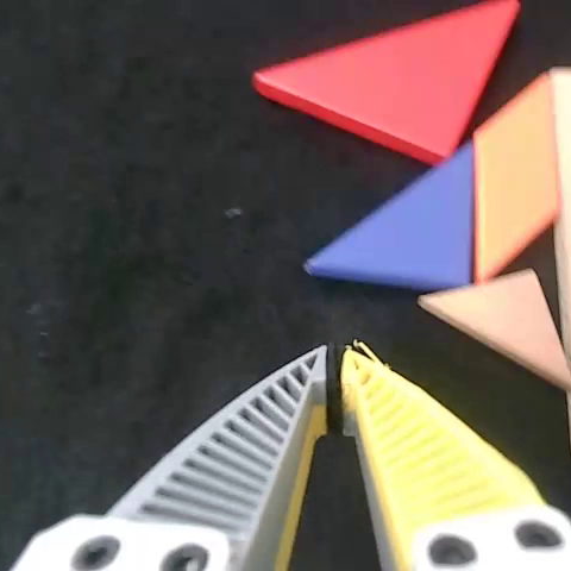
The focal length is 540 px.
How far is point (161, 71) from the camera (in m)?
0.18
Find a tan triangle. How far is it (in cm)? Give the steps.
Location: (504, 325)
Edges: (492, 349), (535, 274)
Apparent span = √((535 - 492)² + (349 - 274)²) = 86 px
True span ≈ 2.5 cm
Depth = focal length × true span / apparent span = 540 × 2.5 / 86 = 15.7 cm
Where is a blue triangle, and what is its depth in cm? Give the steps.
Location: (409, 238)
Edges: (386, 202), (448, 287)
Apparent span = √((448 - 386)² + (287 - 202)²) = 105 px
True span ≈ 3.2 cm
Depth = focal length × true span / apparent span = 540 × 3.2 / 105 = 16.5 cm
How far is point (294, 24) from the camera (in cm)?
19.0
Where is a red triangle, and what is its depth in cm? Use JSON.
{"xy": [403, 77], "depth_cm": 17.5}
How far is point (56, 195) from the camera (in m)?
0.17
